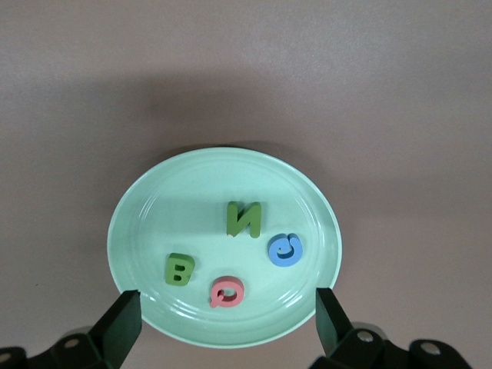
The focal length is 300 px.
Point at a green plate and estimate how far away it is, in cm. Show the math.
Pixel: (171, 211)
Endpoints: (108, 247), (340, 247)
Span in pixels = 340 - 108 = 232 px
Real span ≈ 19.4 cm
Depth = focal length × real span / span in pixels = 300 × 19.4 / 232 = 25.1 cm
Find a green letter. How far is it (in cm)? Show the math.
Pixel: (250, 215)
Endpoints: (226, 219), (259, 220)
Span in pixels = √((259 - 226)² + (220 - 219)²) = 33 px
Real span ≈ 2.8 cm
Depth = focal length × real span / span in pixels = 300 × 2.8 / 33 = 25.5 cm
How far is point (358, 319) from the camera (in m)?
0.31
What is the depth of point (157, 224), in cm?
26.5
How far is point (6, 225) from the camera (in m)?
0.27
